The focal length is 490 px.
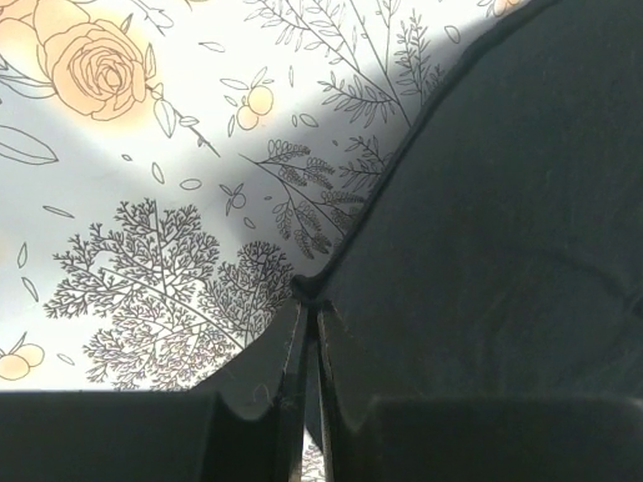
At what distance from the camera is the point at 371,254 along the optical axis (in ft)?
0.714

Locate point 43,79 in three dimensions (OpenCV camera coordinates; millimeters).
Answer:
(-74, -43, 129)

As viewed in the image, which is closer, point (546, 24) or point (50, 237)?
point (50, 237)

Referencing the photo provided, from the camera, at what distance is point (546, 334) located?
34.7 centimetres

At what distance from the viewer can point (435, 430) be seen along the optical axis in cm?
3.2

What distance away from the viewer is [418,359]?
276 mm

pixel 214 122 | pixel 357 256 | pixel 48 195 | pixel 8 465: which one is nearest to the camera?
pixel 8 465

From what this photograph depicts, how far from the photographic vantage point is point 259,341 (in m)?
0.104

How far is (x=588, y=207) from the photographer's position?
31.3 centimetres

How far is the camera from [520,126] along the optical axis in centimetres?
24.3

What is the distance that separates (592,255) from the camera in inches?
13.32

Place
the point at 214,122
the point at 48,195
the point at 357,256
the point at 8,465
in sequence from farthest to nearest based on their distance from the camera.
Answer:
the point at 357,256 > the point at 214,122 > the point at 48,195 > the point at 8,465

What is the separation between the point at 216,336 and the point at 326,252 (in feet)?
0.193

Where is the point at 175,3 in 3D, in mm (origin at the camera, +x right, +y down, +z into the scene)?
(-42, -68, 140)

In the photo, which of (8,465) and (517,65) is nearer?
(8,465)

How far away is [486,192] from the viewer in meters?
0.247

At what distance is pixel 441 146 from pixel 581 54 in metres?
0.104

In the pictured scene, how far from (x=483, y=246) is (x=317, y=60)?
0.144 meters

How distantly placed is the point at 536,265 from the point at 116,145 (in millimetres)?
253

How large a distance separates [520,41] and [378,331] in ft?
0.491

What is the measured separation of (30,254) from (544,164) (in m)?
0.247

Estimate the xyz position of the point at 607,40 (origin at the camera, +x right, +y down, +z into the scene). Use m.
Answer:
(0.152, -0.106, 0.262)

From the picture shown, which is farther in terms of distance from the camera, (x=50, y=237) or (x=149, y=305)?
(x=149, y=305)
